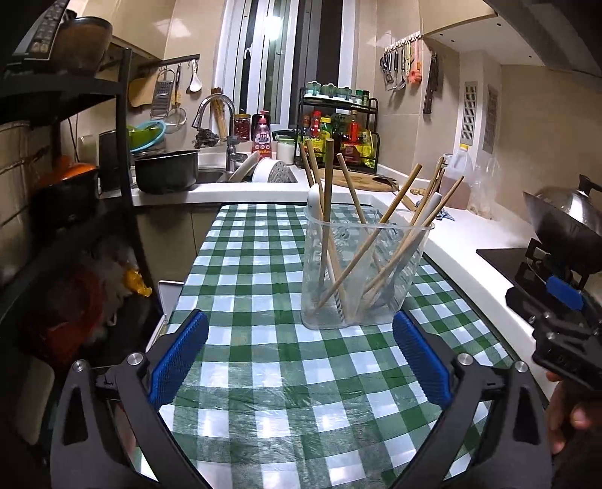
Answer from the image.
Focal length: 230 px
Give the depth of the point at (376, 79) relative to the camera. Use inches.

38.8 inches.

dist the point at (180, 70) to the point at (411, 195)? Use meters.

1.292 meters.

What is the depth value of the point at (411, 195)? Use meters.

0.793 meters.

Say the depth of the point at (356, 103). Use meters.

0.979 meters.

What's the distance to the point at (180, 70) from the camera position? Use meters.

0.843 meters.

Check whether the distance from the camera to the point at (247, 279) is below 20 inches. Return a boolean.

True

